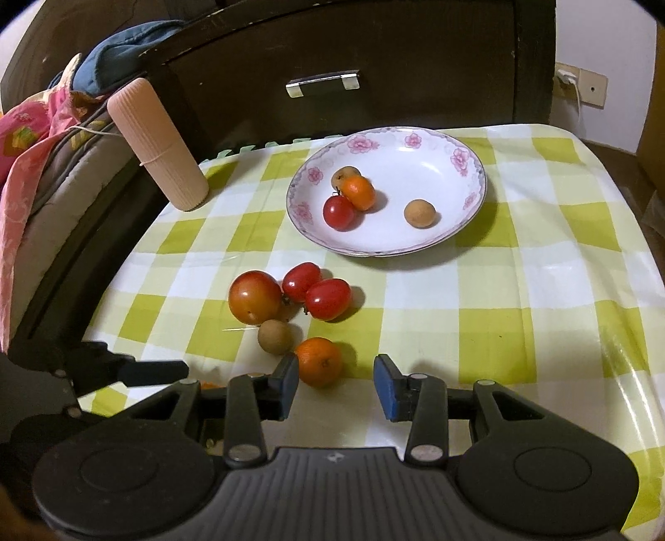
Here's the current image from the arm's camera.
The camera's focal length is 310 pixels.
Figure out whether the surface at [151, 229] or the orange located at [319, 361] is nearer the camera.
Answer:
orange located at [319, 361]
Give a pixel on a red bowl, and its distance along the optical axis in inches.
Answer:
No red bowl in this image
